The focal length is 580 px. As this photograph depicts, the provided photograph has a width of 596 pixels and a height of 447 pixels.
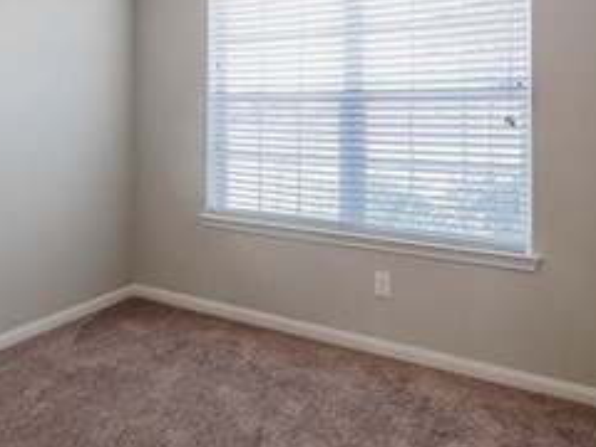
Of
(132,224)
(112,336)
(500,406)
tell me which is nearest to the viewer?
(500,406)

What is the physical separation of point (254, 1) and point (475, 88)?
1.34 metres

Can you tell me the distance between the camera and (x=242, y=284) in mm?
3511

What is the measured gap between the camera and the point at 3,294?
9.84ft

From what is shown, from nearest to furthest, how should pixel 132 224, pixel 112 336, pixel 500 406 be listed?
pixel 500 406 → pixel 112 336 → pixel 132 224

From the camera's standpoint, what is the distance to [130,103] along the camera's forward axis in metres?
3.64

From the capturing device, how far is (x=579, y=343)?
2.77m

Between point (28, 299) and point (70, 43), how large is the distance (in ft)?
4.70

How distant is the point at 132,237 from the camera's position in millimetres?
3830

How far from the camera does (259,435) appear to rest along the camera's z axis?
95.8 inches

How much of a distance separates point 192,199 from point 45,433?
1.59 meters

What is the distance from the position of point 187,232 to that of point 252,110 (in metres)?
0.86

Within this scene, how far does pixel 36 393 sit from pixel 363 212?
1.75 m

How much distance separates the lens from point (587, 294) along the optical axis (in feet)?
8.91

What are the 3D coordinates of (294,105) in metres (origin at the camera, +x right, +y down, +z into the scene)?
(-0.04, -0.69, 3.22)

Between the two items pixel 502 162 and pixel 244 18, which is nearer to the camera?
pixel 502 162

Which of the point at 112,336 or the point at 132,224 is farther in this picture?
the point at 132,224

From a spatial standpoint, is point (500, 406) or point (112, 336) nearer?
point (500, 406)

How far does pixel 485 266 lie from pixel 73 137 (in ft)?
7.50

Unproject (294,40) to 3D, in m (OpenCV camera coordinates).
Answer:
(-0.04, -1.04, 3.15)

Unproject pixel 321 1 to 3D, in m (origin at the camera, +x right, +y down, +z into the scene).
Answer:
(0.12, -1.23, 3.04)

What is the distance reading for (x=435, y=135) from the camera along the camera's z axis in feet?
9.44

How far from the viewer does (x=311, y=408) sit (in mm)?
2644
